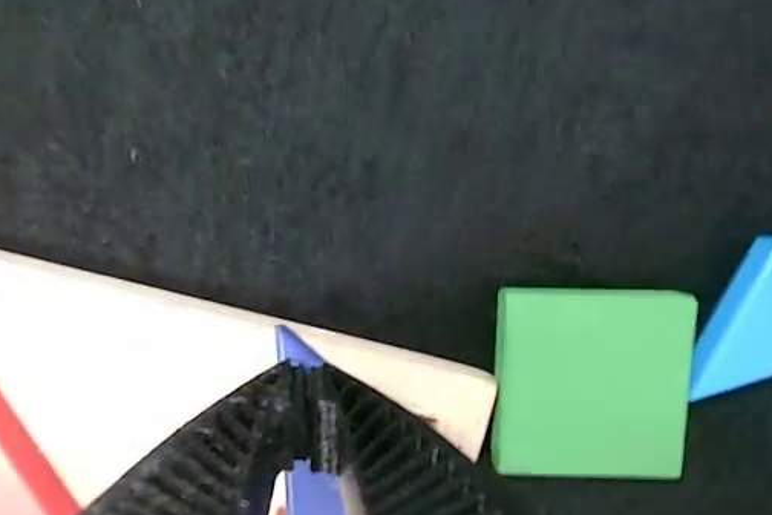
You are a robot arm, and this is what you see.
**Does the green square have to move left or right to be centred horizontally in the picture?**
left

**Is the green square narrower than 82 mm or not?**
yes

